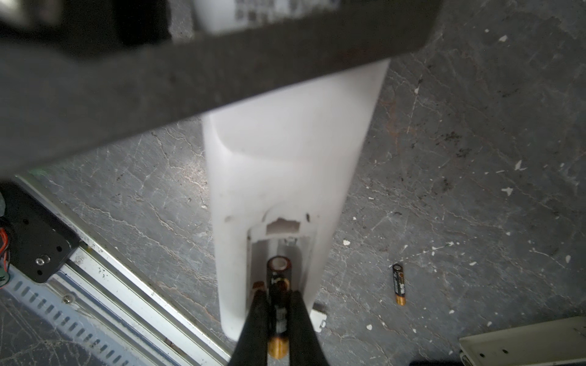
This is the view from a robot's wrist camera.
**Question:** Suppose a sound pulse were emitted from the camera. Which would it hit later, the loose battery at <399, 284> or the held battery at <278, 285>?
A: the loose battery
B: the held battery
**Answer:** A

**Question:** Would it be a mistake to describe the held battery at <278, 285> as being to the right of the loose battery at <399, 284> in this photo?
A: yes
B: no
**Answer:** A

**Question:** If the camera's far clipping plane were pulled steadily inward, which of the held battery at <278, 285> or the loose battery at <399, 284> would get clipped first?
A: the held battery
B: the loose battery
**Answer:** B

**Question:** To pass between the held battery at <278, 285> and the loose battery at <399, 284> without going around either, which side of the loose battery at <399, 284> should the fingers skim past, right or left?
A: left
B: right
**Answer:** A

